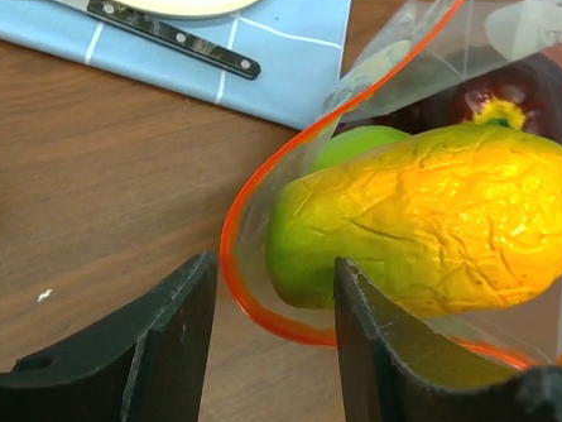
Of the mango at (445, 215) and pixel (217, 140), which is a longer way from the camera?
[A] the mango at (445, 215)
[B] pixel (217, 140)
[B] pixel (217, 140)

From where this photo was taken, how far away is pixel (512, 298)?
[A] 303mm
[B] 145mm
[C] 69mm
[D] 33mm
[B] 145mm

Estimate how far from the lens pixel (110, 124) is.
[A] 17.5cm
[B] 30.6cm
[B] 30.6cm

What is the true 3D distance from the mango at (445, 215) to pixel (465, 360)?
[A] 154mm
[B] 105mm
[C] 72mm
[C] 72mm

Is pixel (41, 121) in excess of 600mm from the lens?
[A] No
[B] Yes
[A] No

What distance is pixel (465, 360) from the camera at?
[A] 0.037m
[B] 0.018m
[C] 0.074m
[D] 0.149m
[C] 0.074m

